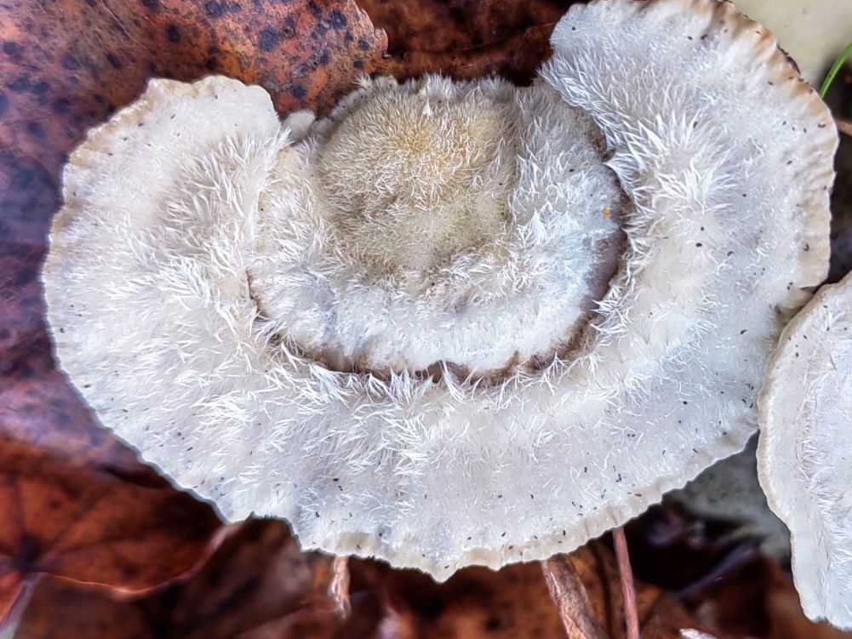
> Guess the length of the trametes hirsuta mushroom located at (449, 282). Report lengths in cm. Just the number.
5.3
